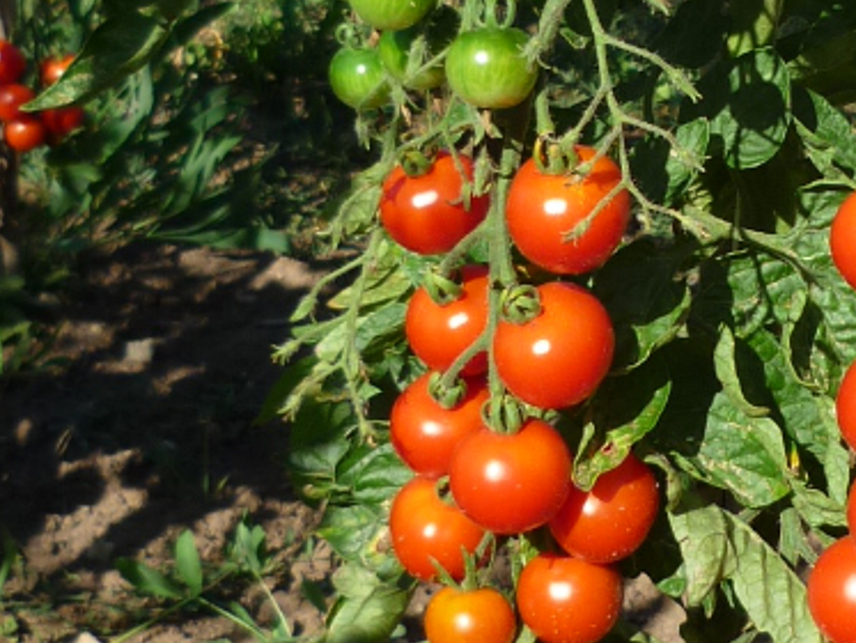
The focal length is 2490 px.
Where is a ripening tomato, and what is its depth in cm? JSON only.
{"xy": [565, 214], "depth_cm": 68.9}
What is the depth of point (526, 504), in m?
0.70
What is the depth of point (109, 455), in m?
1.52
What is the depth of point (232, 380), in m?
1.62
